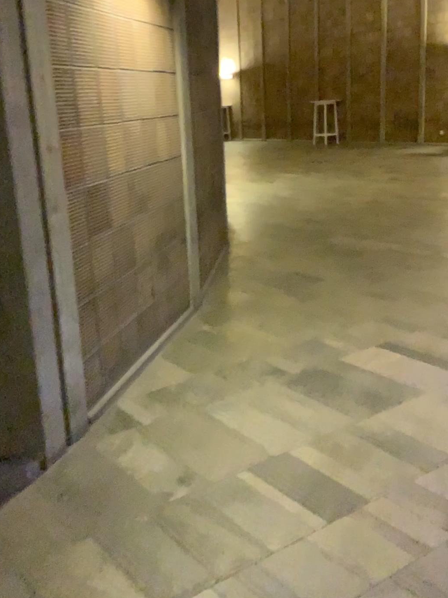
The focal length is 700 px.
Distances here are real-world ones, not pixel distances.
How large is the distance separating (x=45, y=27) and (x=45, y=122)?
38 centimetres

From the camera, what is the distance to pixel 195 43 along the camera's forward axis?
476 cm

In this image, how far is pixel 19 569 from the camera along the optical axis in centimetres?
224

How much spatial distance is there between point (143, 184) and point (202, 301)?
131 centimetres

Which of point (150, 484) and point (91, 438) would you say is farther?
point (91, 438)

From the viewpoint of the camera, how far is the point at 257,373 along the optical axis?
369 cm

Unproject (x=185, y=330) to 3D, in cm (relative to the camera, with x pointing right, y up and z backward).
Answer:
(-24, -20, -440)

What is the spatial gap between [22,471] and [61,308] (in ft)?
2.18

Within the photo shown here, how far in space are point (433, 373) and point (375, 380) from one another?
1.01ft

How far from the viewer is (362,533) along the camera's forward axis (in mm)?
2321

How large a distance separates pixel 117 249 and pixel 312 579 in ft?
6.21

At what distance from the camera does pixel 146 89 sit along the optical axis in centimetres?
385

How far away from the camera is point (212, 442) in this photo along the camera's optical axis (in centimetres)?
299

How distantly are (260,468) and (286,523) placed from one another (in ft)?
1.25

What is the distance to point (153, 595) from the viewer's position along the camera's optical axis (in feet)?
6.85

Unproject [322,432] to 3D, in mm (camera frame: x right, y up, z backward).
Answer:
(422, -567, -3017)

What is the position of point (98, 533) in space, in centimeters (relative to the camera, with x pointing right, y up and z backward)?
(-42, -79, -240)

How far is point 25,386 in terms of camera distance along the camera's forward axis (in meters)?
2.71

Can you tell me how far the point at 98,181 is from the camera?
3203mm
